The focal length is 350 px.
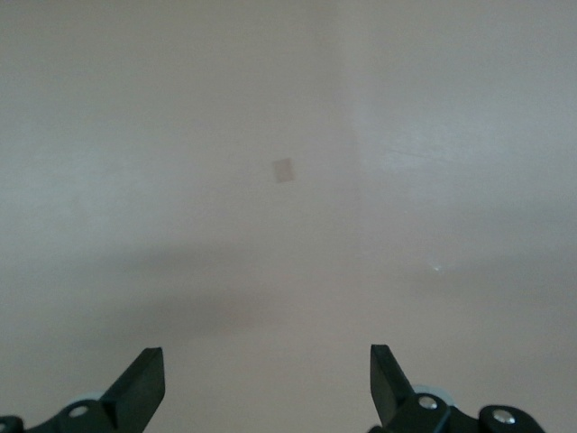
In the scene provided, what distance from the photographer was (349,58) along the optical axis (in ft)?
1.472

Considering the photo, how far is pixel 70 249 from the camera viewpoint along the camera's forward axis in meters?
0.468

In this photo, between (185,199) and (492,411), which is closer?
(492,411)

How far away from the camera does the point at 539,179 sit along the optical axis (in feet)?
1.509

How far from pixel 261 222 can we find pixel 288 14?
269mm

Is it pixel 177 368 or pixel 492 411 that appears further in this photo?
pixel 177 368

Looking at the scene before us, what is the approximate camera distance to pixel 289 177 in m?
0.461

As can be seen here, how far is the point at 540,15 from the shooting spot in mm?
444

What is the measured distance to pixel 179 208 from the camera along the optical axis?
46.4cm

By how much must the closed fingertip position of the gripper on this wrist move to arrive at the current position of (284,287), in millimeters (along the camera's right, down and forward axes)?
(1, 28, 307)

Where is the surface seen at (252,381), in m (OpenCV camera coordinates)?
(-0.053, 0.223, 0.482)

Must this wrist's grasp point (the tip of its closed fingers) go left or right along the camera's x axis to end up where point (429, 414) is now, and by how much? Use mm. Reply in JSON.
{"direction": "right", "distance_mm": 49}

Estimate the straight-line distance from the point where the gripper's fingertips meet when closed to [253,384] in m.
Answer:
0.361

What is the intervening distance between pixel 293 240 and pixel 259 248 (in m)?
0.047

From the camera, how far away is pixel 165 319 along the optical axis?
0.476 m

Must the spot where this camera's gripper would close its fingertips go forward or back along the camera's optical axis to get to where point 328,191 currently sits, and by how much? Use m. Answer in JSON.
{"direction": "forward", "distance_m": 0.298}

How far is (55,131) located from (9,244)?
166 millimetres

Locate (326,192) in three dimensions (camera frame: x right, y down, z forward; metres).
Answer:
(0.047, -0.037, 0.462)

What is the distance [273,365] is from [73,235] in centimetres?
32.4

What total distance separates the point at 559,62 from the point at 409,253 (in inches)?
12.25

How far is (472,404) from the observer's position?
48.3 centimetres

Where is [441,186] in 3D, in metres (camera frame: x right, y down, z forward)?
(0.199, -0.045, 0.461)

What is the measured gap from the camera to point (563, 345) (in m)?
0.477

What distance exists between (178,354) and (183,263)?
0.126 metres

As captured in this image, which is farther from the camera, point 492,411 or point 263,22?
point 263,22
